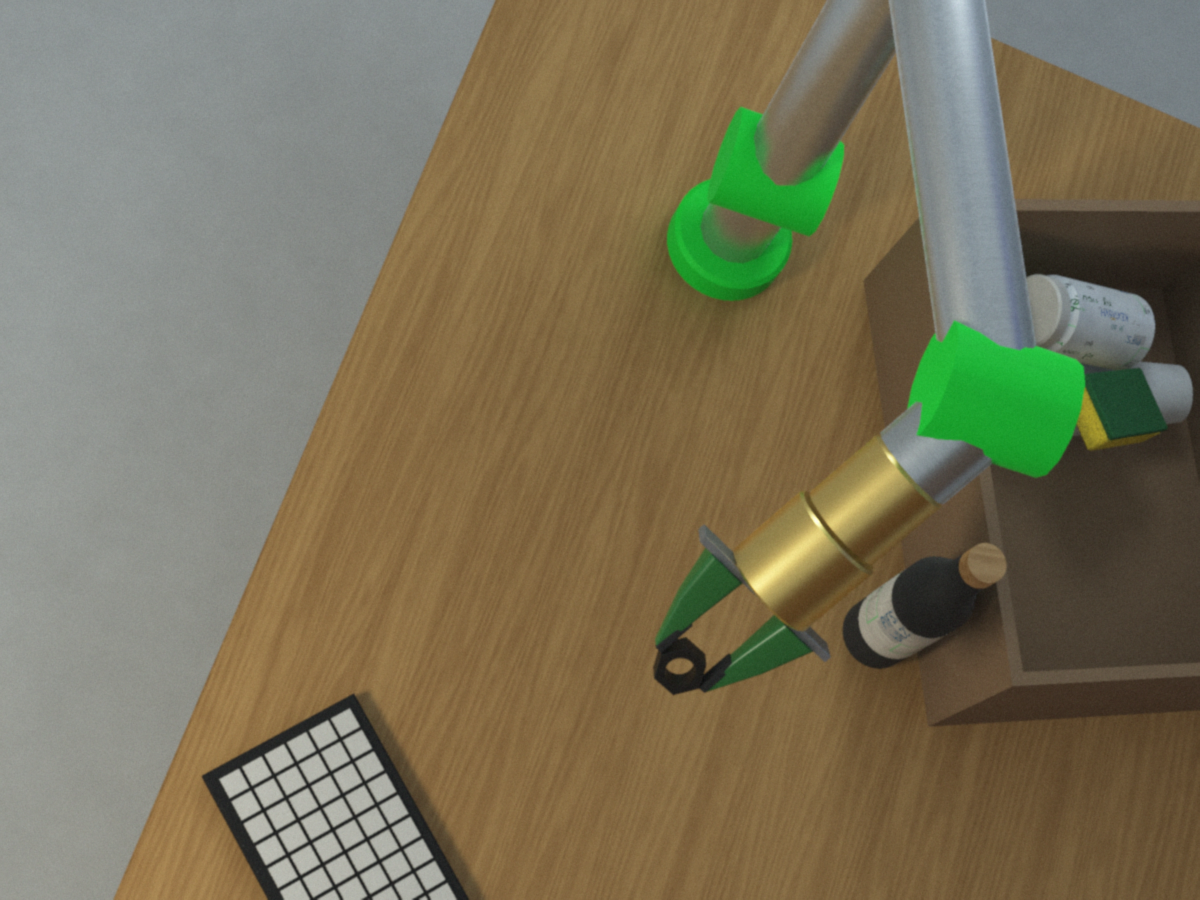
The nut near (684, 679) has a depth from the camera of 4.4 feet.
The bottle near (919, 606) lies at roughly 4.9 feet from the camera.
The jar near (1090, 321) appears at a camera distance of 5.3 feet.
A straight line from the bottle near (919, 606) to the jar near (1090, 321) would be 1.0 feet long.
